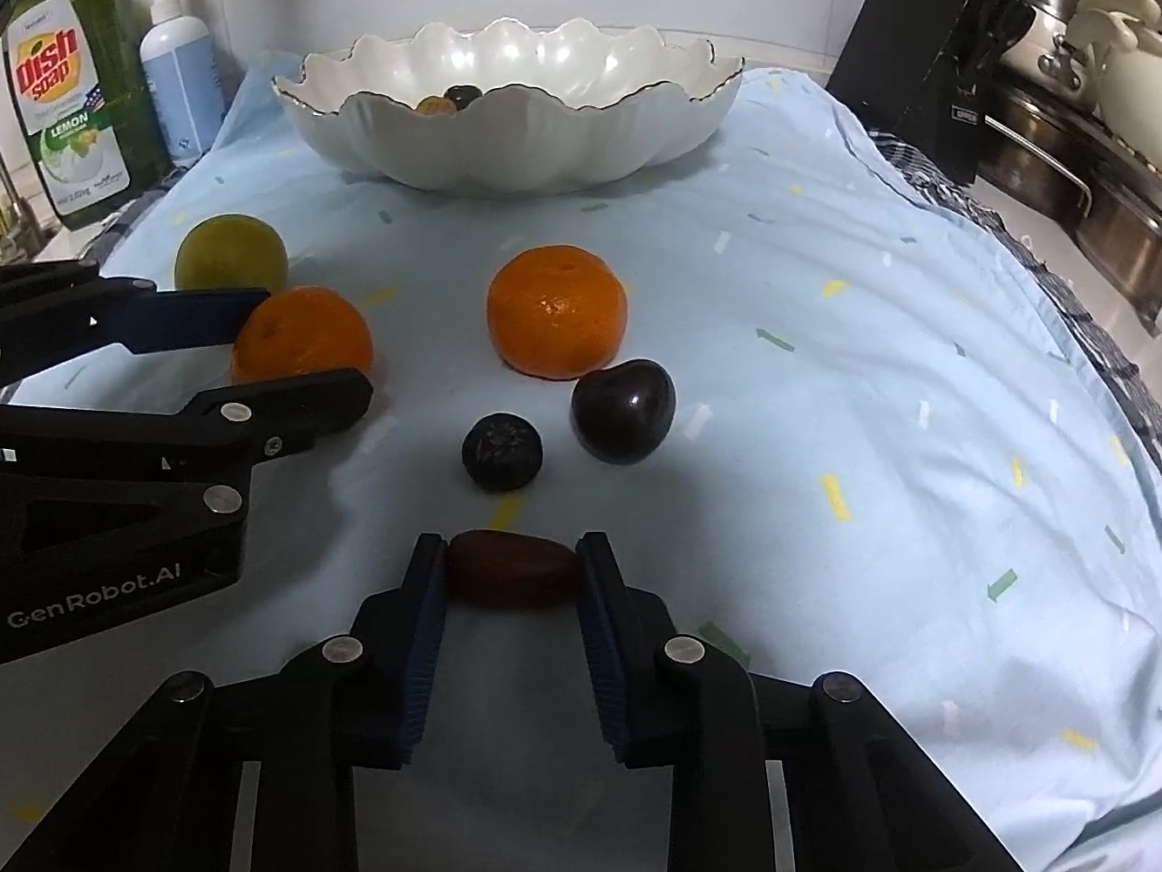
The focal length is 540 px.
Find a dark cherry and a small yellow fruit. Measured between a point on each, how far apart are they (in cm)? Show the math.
Dark cherry: pixel (622, 406), depth: about 13.8 cm
Small yellow fruit: pixel (230, 249), depth: about 17.4 cm
Offset across the image: about 14.5 cm
Depth offset = 17.4 - 13.8 = 3.6 cm
Straight-line distance = sqrt(offset across the image^2 + depth offset^2) = sqrt(14.5^2 + 3.6^2) = 14.9 cm
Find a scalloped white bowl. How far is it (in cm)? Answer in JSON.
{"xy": [656, 99], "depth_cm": 19.2}
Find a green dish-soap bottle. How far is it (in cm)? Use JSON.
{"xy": [94, 131], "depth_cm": 27.5}
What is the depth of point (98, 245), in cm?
25.8
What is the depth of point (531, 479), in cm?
14.3
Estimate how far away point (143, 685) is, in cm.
10.0
